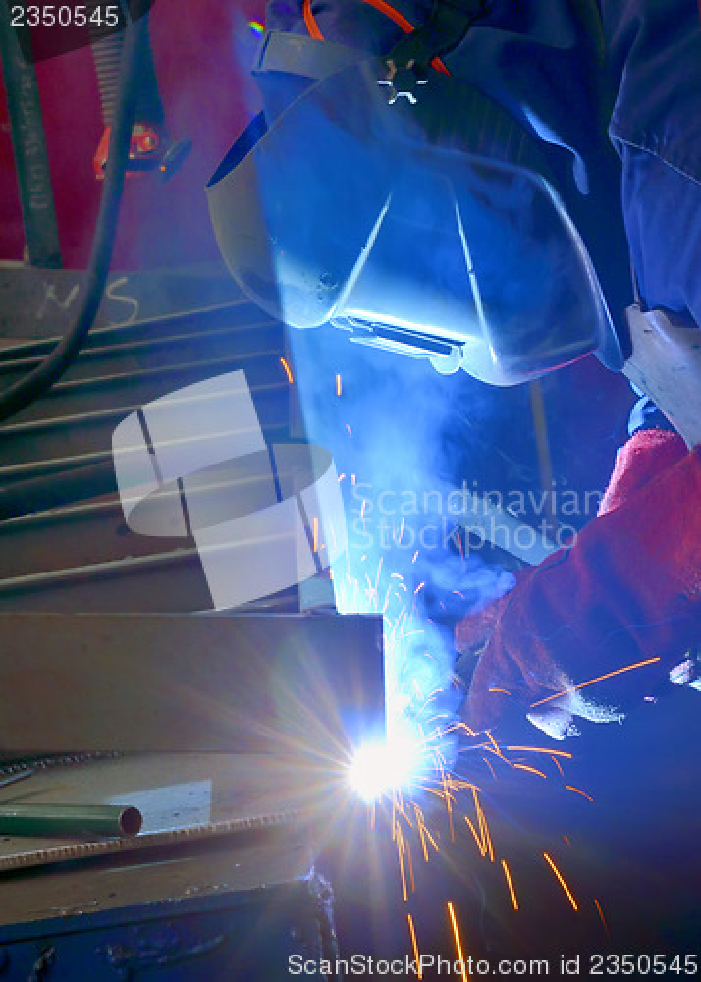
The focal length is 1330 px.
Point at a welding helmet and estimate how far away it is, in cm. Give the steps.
Pixel: (409, 228)
Endpoints: (236, 142), (613, 327)
Apparent size = sqrt((613 - 236)^2 + (327 - 142)^2) = 420 px
Physical size ≈ 28.0 cm
Distance from the camera = focal length * physical size / apparent size = 1330 * 28.0 / 420 = 88.7 cm
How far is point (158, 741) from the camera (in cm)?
86.8
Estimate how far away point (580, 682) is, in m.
0.93
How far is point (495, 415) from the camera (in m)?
1.31
